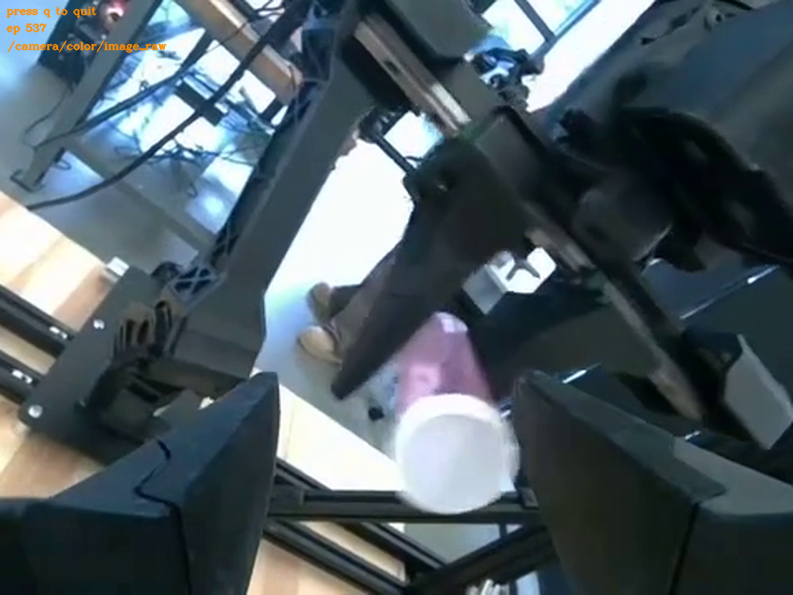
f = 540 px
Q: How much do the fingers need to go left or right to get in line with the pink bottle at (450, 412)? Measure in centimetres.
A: Lining my fingers up with the pink bottle at (450, 412) takes a sideways move of 1.1 centimetres right.
